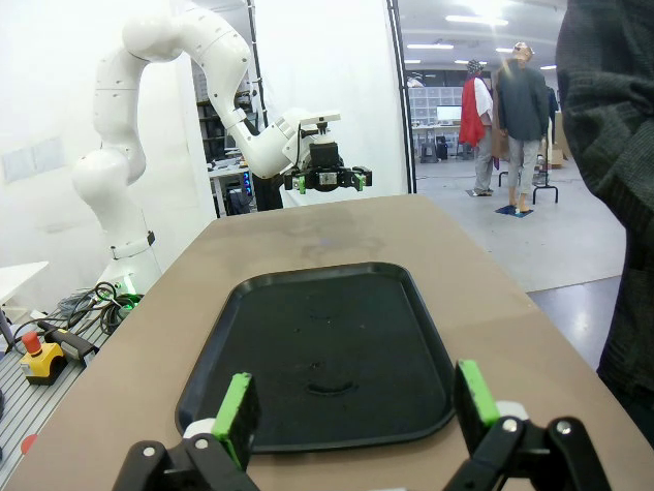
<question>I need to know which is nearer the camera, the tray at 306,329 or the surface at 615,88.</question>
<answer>Pretty sure it's the surface at 615,88.</answer>
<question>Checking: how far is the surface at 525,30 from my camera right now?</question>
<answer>Its depth is about 464.0 centimeters.</answer>
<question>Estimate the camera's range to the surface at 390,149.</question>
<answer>Somewhere near 241.2 centimeters.</answer>
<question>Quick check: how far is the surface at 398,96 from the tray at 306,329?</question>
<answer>221.4 centimeters or so.</answer>
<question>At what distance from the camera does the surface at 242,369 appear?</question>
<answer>I'd say 38.0 centimeters.</answer>
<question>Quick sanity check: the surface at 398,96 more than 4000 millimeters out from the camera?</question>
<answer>No.</answer>
